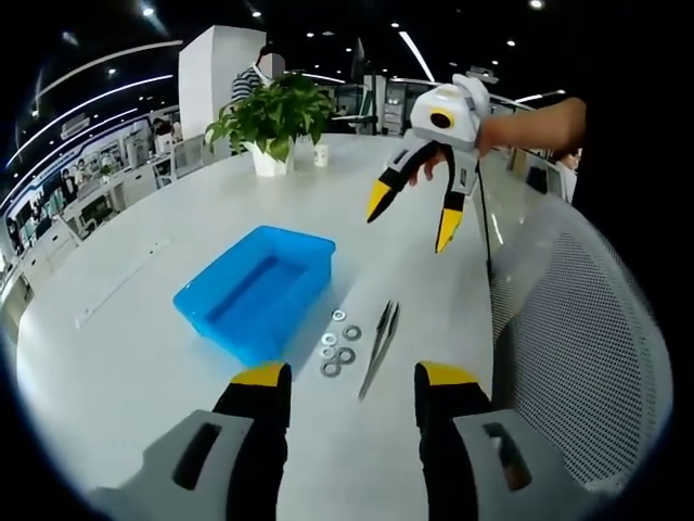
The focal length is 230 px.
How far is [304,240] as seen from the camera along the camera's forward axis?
28.3 cm

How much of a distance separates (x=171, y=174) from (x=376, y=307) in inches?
101.33

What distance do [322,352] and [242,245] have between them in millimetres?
170

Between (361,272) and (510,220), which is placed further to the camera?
(510,220)

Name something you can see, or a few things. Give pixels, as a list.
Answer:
- white mesh chair [586,325]

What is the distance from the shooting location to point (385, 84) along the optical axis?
15.250 ft

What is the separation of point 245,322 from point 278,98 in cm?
56.2

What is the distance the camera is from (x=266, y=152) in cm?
58.2

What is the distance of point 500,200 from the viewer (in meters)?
2.754

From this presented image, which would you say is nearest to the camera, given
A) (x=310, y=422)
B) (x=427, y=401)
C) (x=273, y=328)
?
(x=427, y=401)

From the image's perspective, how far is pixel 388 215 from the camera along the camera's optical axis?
0.450 m

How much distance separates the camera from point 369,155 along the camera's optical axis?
0.930 m

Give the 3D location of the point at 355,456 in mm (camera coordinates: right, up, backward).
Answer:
(3, -152, -131)

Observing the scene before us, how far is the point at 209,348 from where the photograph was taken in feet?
0.660

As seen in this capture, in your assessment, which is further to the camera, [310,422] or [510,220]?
[510,220]

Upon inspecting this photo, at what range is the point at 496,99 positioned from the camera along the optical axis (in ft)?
12.546

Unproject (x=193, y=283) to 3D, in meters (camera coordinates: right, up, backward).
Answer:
(-0.175, -0.025, -0.210)

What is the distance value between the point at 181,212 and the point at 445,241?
2.059 feet
